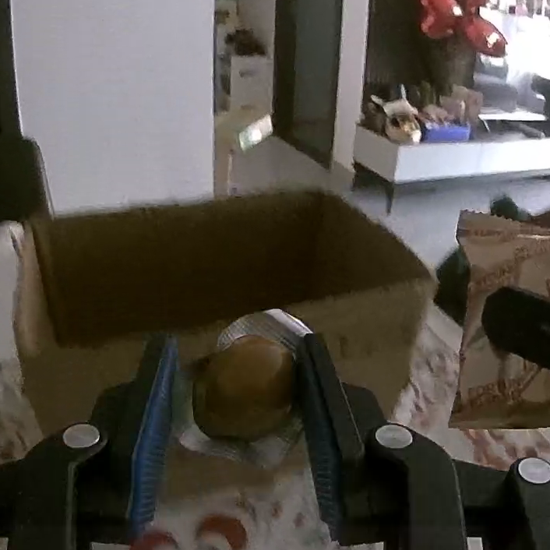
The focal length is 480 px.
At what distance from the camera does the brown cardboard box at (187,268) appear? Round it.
37 centimeters
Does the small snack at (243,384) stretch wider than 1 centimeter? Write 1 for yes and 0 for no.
1
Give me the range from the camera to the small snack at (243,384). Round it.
11 centimeters
